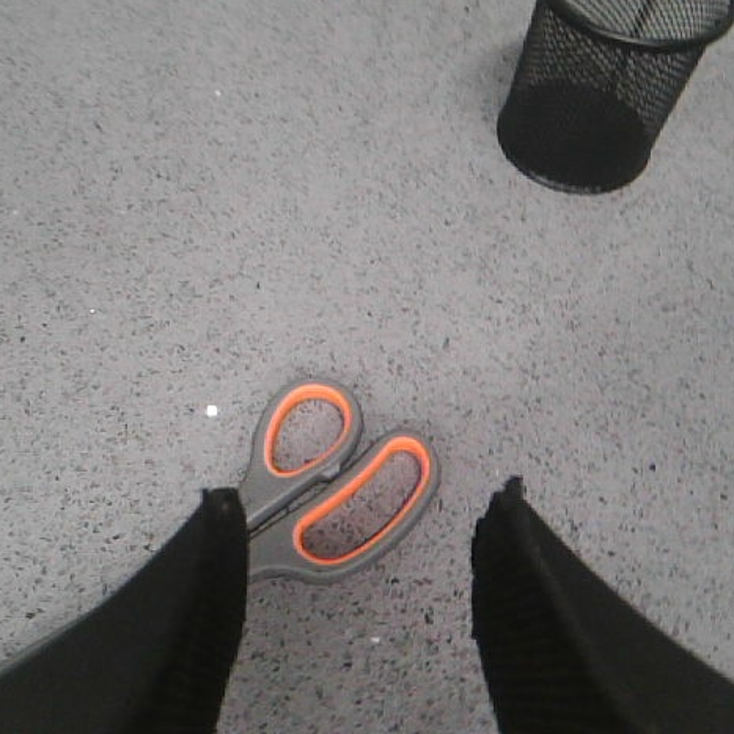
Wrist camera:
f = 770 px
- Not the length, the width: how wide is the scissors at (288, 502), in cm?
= 8
